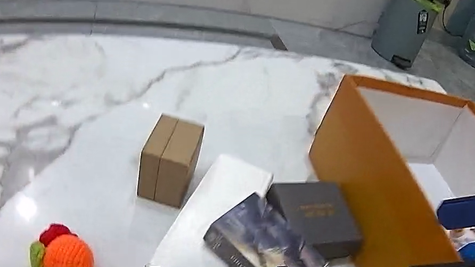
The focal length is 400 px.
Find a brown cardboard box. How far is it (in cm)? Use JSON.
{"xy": [171, 161], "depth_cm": 32.0}
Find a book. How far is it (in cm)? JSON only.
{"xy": [264, 244], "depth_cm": 28.9}
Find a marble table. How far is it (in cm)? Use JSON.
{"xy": [9, 124], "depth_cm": 38.4}
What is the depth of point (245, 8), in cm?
167.2
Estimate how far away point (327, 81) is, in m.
0.59
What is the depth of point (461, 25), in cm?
212.5
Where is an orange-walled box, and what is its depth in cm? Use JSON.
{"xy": [376, 188], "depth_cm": 33.1}
